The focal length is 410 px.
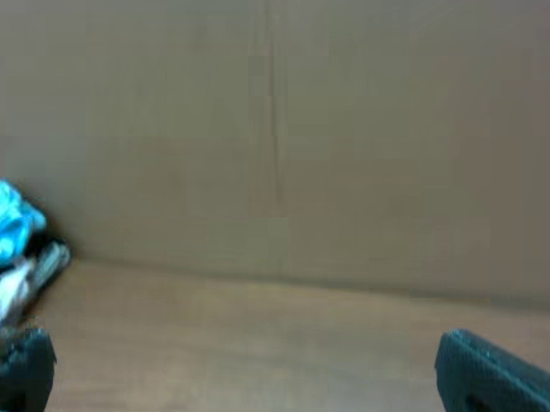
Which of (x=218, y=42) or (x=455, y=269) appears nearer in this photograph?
(x=218, y=42)

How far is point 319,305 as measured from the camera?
658 millimetres

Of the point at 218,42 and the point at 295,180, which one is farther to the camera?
the point at 295,180

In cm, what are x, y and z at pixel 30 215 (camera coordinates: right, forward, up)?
(-40.9, 65.6, -1.6)

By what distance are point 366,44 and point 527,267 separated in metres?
0.391

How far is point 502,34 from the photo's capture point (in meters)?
0.443

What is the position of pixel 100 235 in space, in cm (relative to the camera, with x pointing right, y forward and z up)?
(-32.6, 74.4, -5.6)

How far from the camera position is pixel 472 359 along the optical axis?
3.33 inches

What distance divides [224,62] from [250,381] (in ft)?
1.354

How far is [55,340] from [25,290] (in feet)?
0.303

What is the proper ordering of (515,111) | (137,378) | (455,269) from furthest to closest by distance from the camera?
(455,269) > (137,378) > (515,111)

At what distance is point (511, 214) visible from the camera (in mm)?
561

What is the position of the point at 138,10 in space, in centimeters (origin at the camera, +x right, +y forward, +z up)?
(-17.0, 49.2, 24.3)

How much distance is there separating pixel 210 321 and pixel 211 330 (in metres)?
0.019

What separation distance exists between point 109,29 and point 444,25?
0.403 metres

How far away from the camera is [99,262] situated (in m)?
0.777

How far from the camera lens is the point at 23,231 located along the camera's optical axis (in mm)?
625

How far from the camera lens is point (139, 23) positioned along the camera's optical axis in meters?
0.501

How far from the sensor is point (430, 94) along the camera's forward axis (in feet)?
1.611

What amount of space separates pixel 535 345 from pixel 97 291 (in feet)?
2.208

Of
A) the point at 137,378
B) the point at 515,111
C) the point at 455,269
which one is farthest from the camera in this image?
the point at 455,269

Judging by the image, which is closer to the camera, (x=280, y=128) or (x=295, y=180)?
(x=280, y=128)

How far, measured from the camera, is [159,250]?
73.3cm
